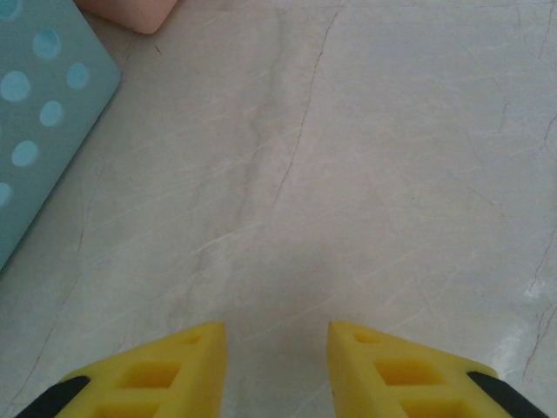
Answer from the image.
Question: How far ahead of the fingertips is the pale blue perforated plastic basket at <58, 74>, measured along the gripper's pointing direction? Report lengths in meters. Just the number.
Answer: 0.040

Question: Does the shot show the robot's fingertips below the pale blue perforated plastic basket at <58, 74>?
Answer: yes

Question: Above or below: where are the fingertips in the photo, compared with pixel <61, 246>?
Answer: below

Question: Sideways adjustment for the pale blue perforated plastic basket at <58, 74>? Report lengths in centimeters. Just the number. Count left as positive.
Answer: +6.4

